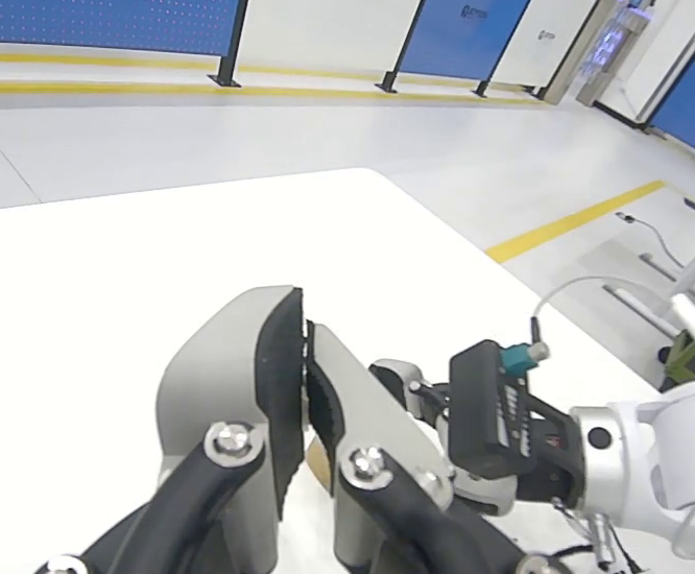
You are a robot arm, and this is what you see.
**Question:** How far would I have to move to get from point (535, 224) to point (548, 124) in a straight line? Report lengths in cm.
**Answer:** 213.6

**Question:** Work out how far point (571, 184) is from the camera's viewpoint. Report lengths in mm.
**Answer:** 3536

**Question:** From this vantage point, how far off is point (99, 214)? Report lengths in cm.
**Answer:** 52.8

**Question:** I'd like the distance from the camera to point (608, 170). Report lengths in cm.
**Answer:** 421.2

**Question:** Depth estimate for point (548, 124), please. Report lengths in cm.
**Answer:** 446.4

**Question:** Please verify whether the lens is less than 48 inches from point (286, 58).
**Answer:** no

